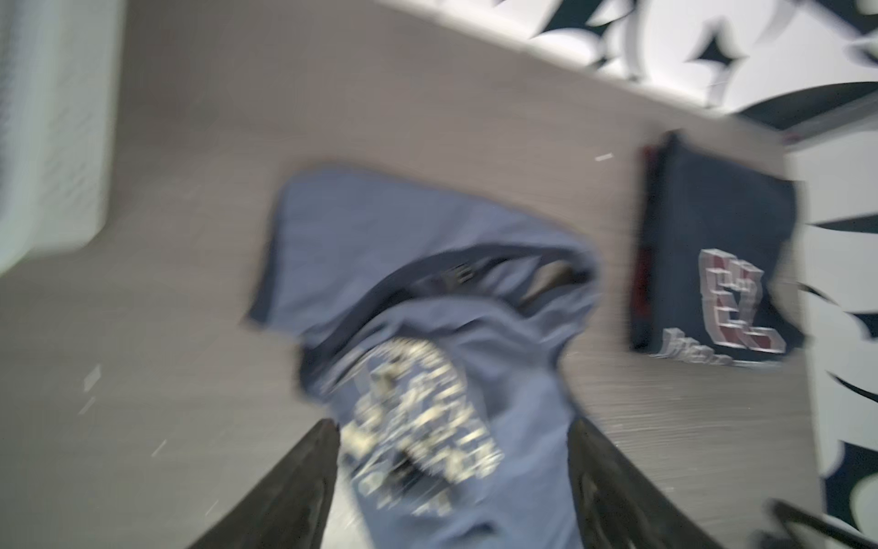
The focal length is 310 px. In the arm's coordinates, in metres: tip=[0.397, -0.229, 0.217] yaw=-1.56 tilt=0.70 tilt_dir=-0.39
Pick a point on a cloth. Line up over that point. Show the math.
Cloth: pixel (381, 228)
Spot straight below the gripper: (380, 370)
Gap right in the image ≈ 0.002 m
Gap up in the image ≈ 0.119 m
Image right, in the arm's axes = (cos(yaw), sin(yaw)) = (cos(-1.56), sin(-1.56)) = (0.011, -1.000)
Image up, in the arm's axes = (-sin(yaw), cos(yaw)) = (1.000, 0.011)
Move = gap right × image right + gap up × image up = 0.002 × (0.011, -1.000) + 0.119 × (1.000, 0.011) = (0.119, -0.001) m
New position = tip + move = (0.397, -0.229) + (0.119, -0.001) = (0.516, -0.230) m
Length of the move = √(0.119² + (-0.001)²) = 0.119 m
Lined up before moving (within 0.02 m)? 0.119 ≥ 0.02, so no
